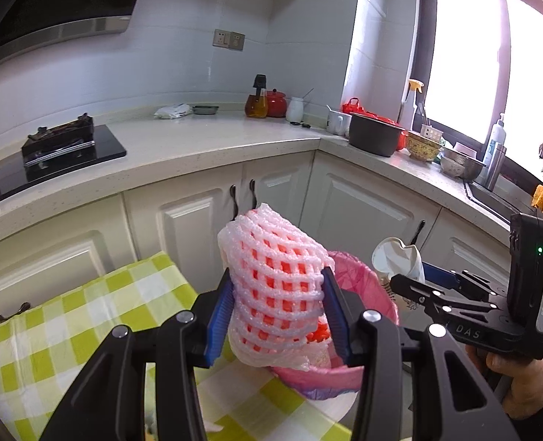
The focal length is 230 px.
The point at (333, 380) lies at roughly 0.227 m from the camera.
The point at (200, 121) lies at a distance from the point at (333, 380) of about 0.780 m.
From the viewpoint of this photo, the point at (200, 121) is 0.697 m away.
The distance between the camera and the point at (288, 230) comes out to 0.126 m.
The depth of the point at (298, 154) is 0.685 m.
